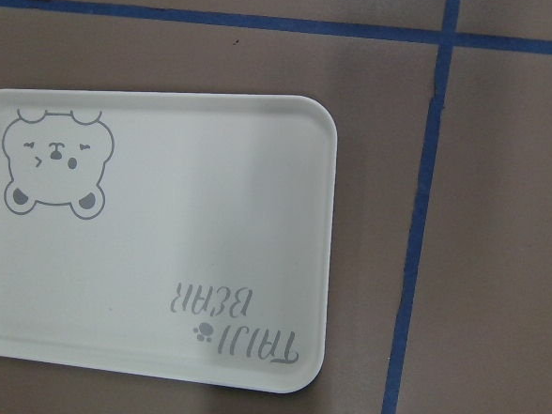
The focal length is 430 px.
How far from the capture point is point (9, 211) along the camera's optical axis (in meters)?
0.372

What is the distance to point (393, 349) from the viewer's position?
324mm

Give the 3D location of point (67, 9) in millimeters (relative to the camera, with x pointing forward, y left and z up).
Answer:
(369, 178, 168)

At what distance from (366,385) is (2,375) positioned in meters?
0.307

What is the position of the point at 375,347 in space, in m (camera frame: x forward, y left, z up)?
(0.326, -0.074, -0.106)

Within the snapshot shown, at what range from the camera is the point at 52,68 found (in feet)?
1.214

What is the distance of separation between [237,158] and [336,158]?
3.04 inches

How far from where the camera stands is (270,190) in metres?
0.338

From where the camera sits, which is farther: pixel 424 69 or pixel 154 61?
pixel 154 61

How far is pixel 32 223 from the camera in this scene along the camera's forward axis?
0.369 meters

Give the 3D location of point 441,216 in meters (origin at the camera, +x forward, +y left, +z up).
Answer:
(0.320, -0.122, -0.007)

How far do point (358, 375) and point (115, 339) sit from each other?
7.73 inches

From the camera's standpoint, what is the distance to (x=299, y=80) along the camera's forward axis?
1.107ft

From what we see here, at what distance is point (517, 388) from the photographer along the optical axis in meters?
0.311

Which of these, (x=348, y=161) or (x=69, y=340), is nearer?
(x=348, y=161)

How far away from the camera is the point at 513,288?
0.312 m

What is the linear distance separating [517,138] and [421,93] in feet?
0.250

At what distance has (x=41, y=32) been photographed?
0.372m

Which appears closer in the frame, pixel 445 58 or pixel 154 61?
pixel 445 58

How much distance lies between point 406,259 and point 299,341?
10.2 cm

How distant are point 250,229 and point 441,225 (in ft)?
0.473
